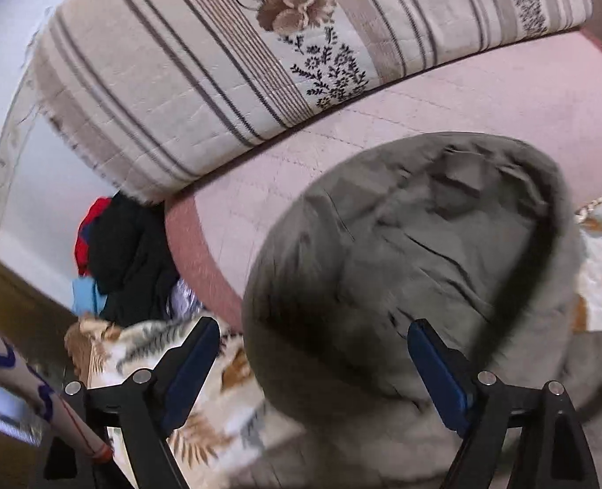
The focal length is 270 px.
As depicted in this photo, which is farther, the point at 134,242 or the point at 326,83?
the point at 134,242

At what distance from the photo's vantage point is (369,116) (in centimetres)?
22.9

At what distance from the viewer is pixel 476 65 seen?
0.192m

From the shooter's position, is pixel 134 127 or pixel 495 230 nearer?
pixel 495 230

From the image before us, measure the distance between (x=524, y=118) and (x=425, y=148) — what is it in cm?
16.1

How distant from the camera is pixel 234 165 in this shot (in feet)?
0.903

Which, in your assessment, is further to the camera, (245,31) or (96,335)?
(96,335)

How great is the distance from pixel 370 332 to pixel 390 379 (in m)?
0.046

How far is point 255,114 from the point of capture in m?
0.223

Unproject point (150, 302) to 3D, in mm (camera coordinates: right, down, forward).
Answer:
(-262, 99, 413)

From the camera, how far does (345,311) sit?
193 mm

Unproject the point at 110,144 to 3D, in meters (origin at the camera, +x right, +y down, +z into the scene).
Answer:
(-0.198, -0.103, 0.216)

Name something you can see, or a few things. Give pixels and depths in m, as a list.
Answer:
- pink cushion (473,92): 0.196 m

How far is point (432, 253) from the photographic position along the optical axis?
200 mm

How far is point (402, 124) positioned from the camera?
22.0 centimetres

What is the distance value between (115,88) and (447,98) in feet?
1.040

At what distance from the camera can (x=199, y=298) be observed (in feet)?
1.162

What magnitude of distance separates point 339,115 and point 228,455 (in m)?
0.415
